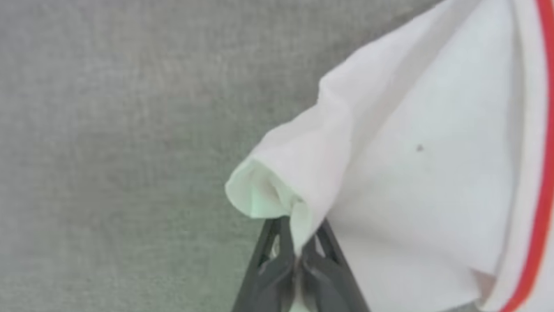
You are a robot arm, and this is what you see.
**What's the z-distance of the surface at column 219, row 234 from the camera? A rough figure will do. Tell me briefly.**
6 in, roughly.

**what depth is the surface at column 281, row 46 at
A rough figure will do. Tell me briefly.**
I'd estimate 6 in.

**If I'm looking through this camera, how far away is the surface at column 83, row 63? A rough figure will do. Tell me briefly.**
Estimated at 8 in.

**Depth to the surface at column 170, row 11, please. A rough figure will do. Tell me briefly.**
7 in, roughly.

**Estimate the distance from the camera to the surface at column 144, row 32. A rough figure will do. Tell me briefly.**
Depth: 7 in.

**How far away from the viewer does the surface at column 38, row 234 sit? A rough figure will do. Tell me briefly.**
Somewhere near 8 in.

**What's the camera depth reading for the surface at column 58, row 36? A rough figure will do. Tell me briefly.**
Approximately 8 in.

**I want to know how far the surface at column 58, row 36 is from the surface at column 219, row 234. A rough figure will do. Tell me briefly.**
Around 6 in, point to point.

